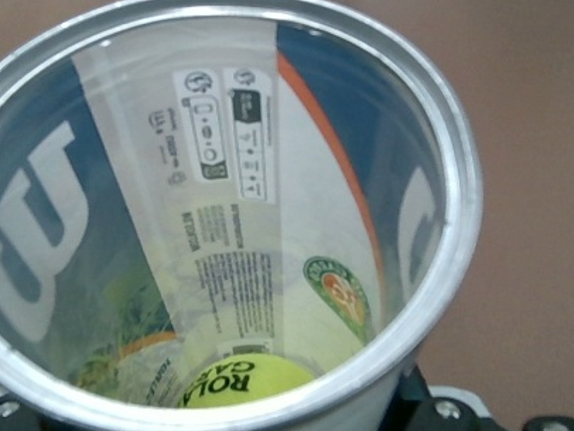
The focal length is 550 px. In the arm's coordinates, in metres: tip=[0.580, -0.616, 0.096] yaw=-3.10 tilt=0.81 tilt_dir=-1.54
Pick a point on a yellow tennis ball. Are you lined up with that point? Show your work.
Yellow tennis ball: pixel (239, 379)
Where the gripper would land, going straight down: (248, 405)
Error right in the image ≈ -0.004 m
Error up in the image ≈ 0.010 m
Image right, in the arm's axes = (cos(yaw), sin(yaw)) = (cos(-3.10), sin(-3.10)) = (-0.999, -0.042)
Image up, in the arm's axes = (-sin(yaw), cos(yaw)) = (0.042, -0.999)
Move = error right · image right + error up · image up = -0.004 · (-0.999, -0.042) + 0.010 · (0.042, -0.999) = (0.004, -0.010) m
Target = tip + move = (0.580, -0.616) + (0.004, -0.010) = (0.584, -0.626) m
Distance to move = √(0.004² + (-0.010)²) = 0.011 m
Lined up (within 0.02 m)? 0.011 < 0.02, so yes
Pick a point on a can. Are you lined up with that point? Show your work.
Can: pixel (198, 175)
Where the gripper would land, going straight down: (248, 405)
Error right in the image ≈ -0.011 m
Error up in the image ≈ 0.040 m
Image right, in the arm's axes = (cos(yaw), sin(yaw)) = (cos(-3.10), sin(-3.10)) = (-0.999, -0.042)
Image up, in the arm's axes = (-sin(yaw), cos(yaw)) = (0.042, -0.999)
Move = error right · image right + error up · image up = -0.011 · (-0.999, -0.042) + 0.040 · (0.042, -0.999) = (0.013, -0.039) m
Target = tip + move = (0.580, -0.616) + (0.013, -0.039) = (0.593, -0.655) m
Distance to move = √(0.013² + (-0.039)²) = 0.041 m
Lined up (within 0.02 m)? 0.041 ≥ 0.02, so no
